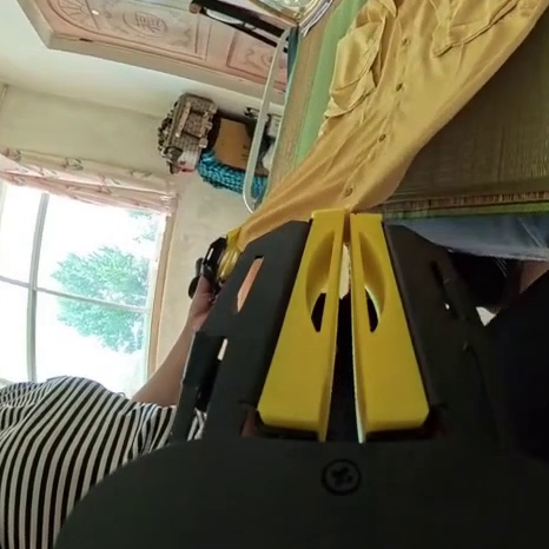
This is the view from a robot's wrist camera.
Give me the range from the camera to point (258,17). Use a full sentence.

Point (258,17) appears at a camera distance of 1124 mm.

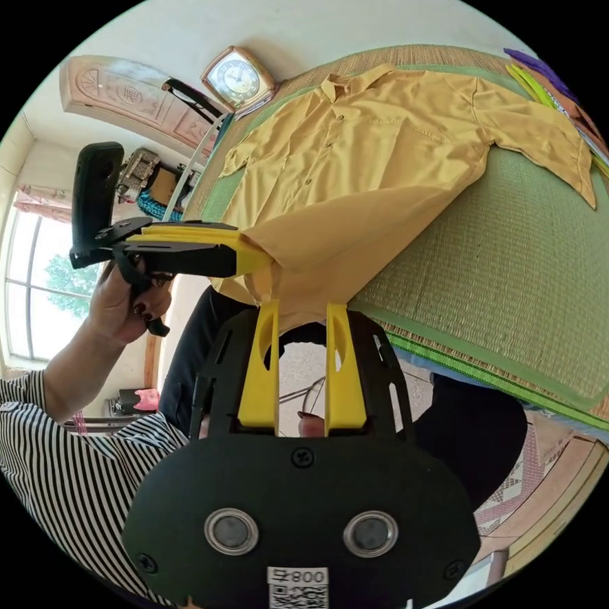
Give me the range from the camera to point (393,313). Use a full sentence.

Point (393,313) appears at a camera distance of 193 mm.

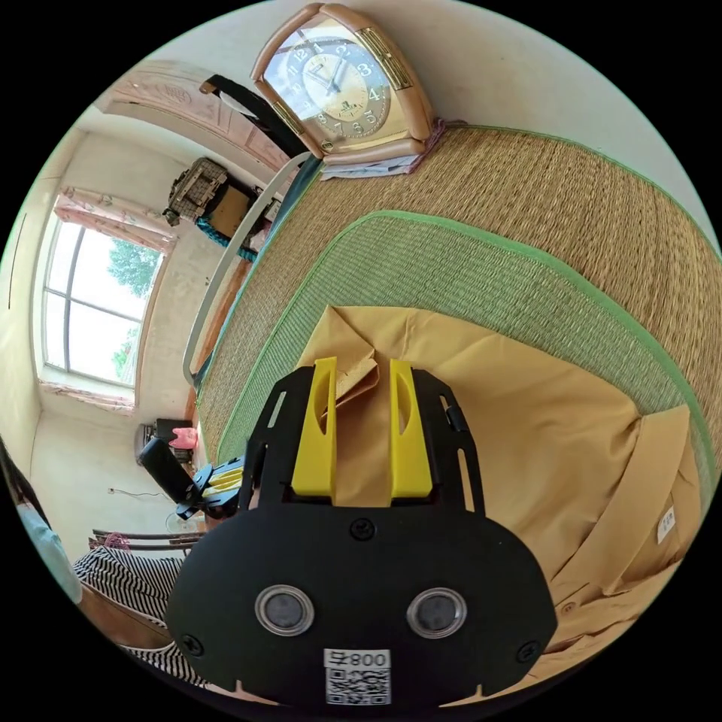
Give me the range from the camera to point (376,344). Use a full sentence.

Point (376,344) appears at a camera distance of 187 mm.

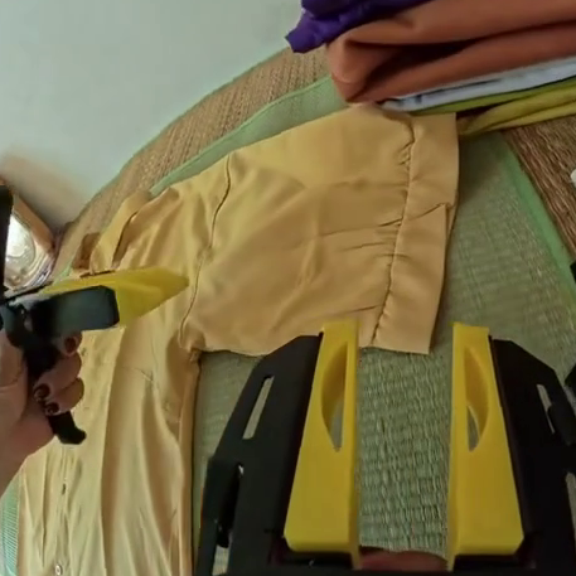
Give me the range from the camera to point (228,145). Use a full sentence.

Point (228,145) appears at a camera distance of 478 mm.

